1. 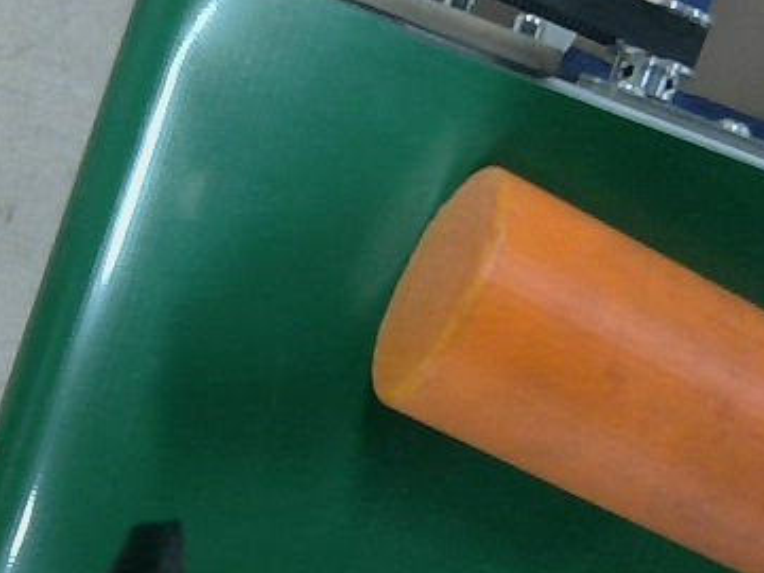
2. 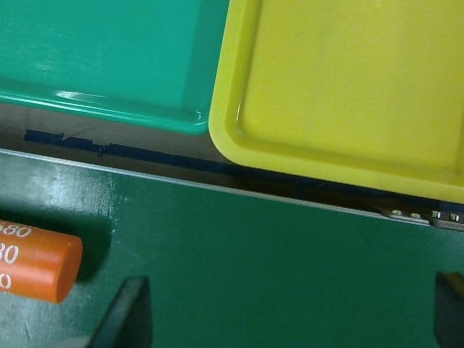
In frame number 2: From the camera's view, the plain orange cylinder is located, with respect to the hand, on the left.
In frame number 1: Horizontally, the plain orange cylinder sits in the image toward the right.
